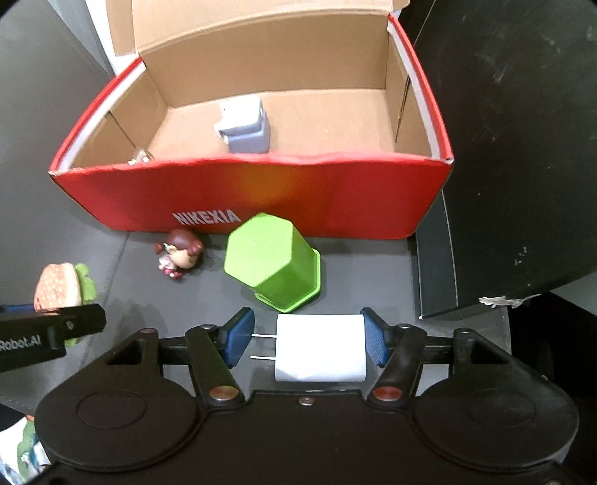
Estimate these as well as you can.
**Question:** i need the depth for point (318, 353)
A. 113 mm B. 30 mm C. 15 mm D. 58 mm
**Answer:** A. 113 mm

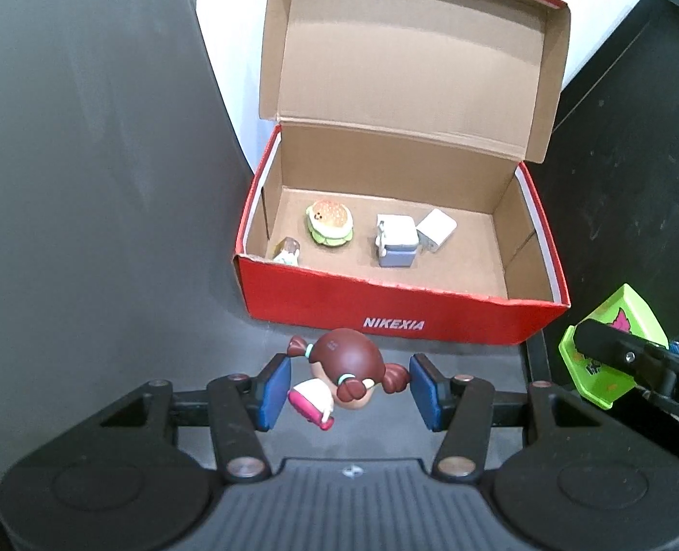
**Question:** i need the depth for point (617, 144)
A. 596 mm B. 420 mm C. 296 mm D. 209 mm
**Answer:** C. 296 mm

